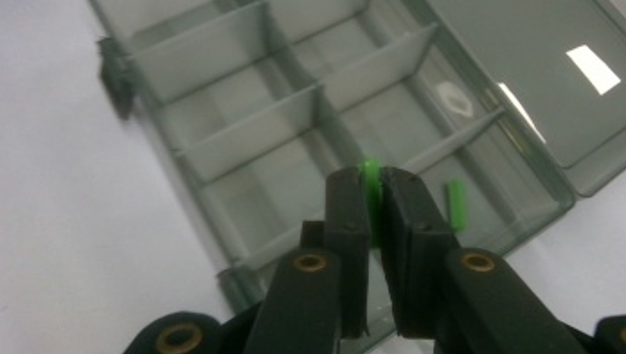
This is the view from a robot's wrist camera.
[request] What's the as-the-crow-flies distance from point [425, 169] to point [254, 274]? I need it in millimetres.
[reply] 99 millimetres
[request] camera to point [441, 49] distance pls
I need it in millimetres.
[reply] 182 millimetres
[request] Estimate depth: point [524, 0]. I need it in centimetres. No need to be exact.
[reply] 22 centimetres
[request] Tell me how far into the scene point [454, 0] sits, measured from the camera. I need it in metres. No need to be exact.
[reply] 0.22 metres
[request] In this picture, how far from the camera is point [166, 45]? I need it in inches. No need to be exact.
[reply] 7 inches
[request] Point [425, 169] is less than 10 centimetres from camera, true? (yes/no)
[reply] No
